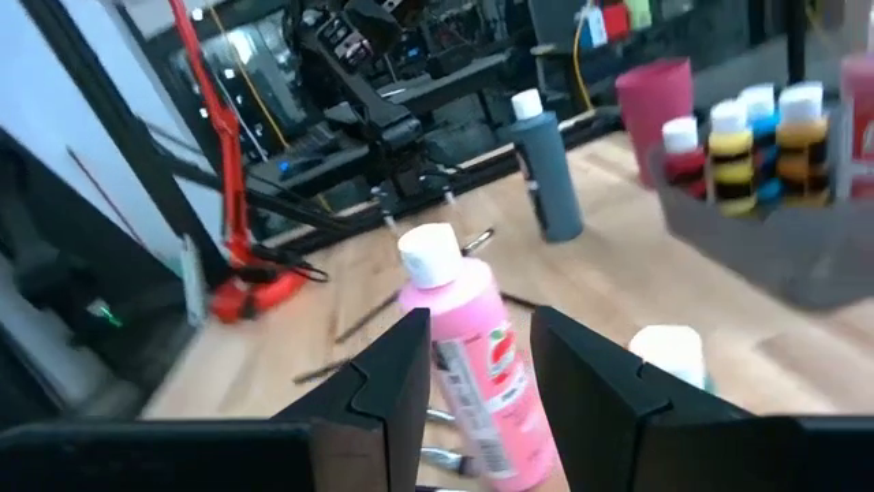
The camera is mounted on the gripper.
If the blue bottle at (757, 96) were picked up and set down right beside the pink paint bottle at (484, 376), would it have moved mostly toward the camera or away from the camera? toward the camera
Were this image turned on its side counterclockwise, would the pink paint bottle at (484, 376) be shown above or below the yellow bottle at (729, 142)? below
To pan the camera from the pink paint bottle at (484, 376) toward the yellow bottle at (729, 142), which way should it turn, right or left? right
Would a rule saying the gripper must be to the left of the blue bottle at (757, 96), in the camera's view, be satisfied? yes
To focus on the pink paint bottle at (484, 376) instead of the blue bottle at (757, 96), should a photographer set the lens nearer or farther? nearer
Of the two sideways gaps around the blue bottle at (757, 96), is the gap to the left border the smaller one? no
